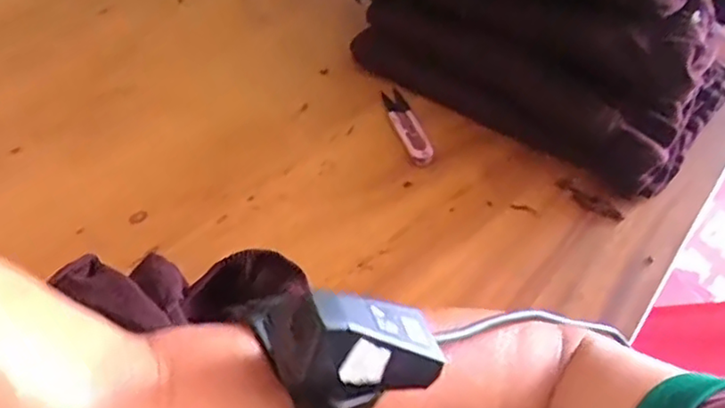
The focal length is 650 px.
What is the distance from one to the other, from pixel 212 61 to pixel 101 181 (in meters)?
0.158

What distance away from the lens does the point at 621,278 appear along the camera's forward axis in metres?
0.438

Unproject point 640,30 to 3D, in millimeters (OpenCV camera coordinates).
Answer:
(173, -108, 404)

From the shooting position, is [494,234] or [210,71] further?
[210,71]

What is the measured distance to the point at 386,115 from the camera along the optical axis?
1.768 ft

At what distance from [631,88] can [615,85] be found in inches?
0.43

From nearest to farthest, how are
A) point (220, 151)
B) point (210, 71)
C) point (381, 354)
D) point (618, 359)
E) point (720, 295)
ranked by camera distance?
point (381, 354)
point (618, 359)
point (220, 151)
point (210, 71)
point (720, 295)

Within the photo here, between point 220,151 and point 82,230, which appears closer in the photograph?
point 82,230

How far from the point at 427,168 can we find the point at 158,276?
226 millimetres

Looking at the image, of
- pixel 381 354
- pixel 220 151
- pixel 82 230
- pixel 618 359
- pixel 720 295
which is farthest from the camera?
pixel 720 295

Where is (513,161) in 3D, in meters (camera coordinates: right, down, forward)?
(0.115, -0.032, 0.493)

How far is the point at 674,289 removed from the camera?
680mm

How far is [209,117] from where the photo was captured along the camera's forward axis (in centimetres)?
52.4

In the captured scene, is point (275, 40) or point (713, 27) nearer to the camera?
point (713, 27)

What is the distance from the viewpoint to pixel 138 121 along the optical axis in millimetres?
510

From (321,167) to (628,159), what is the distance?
22.6cm

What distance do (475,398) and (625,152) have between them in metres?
0.260

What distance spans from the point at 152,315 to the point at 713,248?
616 millimetres

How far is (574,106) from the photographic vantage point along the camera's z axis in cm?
49.0

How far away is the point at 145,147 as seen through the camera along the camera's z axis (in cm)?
49.7

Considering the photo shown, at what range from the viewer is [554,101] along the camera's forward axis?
1.660 ft

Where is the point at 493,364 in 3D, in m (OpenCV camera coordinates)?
(0.060, 0.074, 0.297)

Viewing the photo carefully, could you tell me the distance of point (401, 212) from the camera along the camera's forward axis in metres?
0.478
